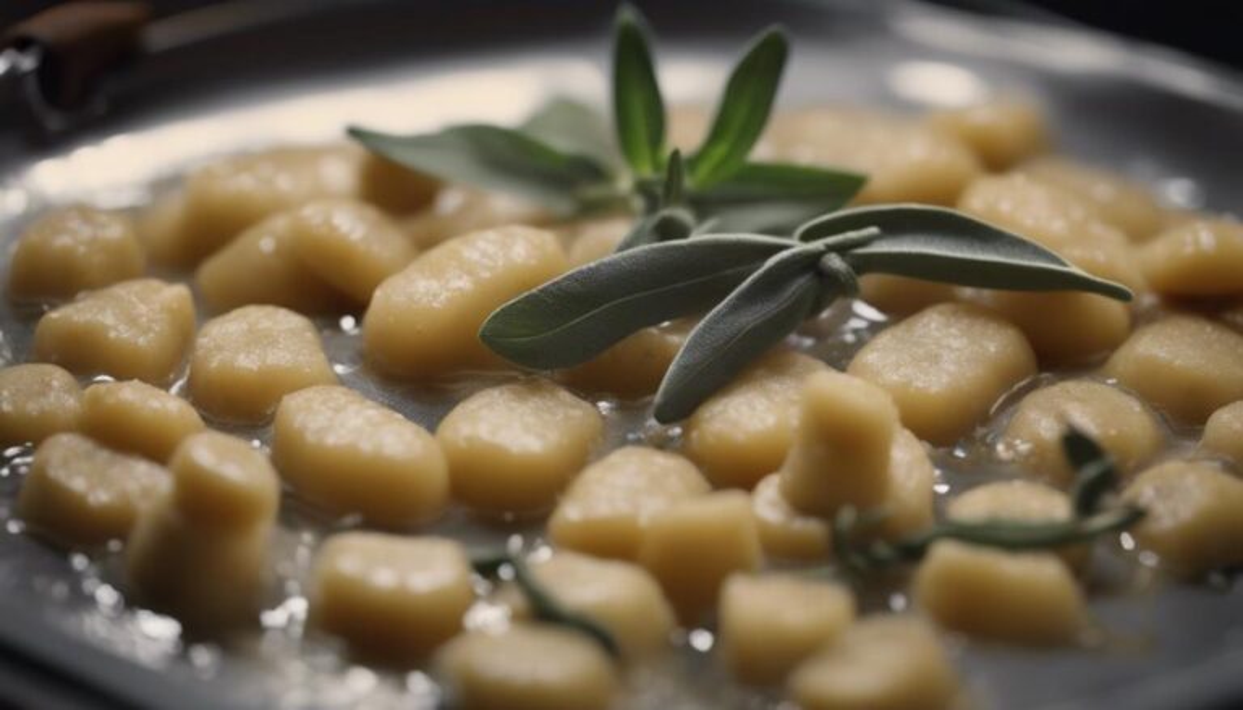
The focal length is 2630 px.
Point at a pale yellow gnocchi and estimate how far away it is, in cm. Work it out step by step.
Pixel: (455, 300)
Edge pixels: (369, 359), (551, 233)
Size in the image = √((551 - 369)² + (359 - 233)²) = 221 px
Real size ≈ 3.0 cm
Depth = focal length × real size / size in the image = 2630 × 3.0 / 221 = 35.7 cm
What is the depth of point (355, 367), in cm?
35.8
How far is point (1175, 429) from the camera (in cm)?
34.7
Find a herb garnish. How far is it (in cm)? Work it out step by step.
Pixel: (761, 288)
Edge pixels: (479, 337), (1125, 288)
Size in the image = √((1125 - 479)² + (337 - 288)²) = 648 px
Real size ≈ 8.5 cm
Depth = focal length × real size / size in the image = 2630 × 8.5 / 648 = 34.5 cm
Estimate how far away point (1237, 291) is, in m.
0.367
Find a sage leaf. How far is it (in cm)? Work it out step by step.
Pixel: (954, 251)
Edge pixels: (805, 225), (1128, 293)
Size in the image = √((1128 - 805)² + (293 - 225)²) = 330 px
Real size ≈ 4.4 cm
Depth = focal length × real size / size in the image = 2630 × 4.4 / 330 = 35.1 cm
